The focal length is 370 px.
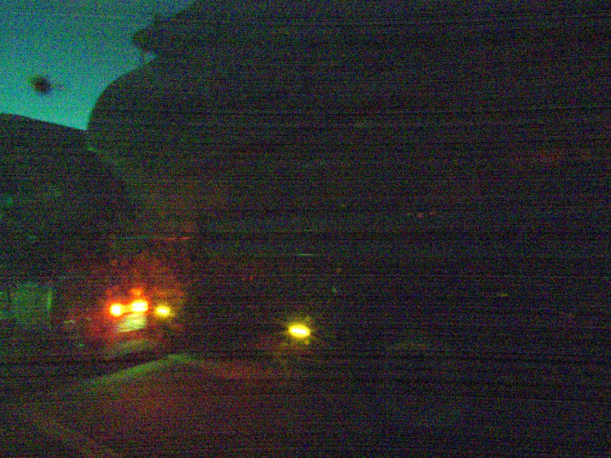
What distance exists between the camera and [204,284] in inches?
183

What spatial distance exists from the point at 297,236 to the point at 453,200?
1.18 meters

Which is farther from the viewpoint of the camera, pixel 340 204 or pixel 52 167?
pixel 52 167

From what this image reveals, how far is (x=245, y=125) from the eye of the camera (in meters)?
3.14

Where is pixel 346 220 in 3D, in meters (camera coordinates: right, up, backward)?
(0.30, 0.06, -2.71)

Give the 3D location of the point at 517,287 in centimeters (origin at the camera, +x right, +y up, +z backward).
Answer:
(140, -37, -240)

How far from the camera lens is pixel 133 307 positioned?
4.03 meters

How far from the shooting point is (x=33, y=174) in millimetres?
6257

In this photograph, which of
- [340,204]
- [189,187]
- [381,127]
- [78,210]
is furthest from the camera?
[78,210]

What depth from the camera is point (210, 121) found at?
11.0 ft

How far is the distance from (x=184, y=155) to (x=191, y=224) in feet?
3.49

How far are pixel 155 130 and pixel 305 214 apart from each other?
182cm

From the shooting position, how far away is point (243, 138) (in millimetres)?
3171

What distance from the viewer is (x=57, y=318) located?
4.96 meters

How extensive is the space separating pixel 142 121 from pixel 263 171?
5.49 feet

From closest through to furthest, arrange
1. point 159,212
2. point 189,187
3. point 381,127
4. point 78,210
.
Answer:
point 381,127 → point 189,187 → point 159,212 → point 78,210

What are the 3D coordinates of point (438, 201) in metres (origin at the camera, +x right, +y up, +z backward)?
(0.85, 0.17, -2.37)

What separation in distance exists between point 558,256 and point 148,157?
368cm

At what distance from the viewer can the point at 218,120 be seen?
3317 millimetres

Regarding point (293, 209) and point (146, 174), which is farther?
point (146, 174)

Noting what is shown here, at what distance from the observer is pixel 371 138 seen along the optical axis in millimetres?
2553

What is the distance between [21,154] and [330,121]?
5751 mm

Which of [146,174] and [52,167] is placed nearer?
[146,174]
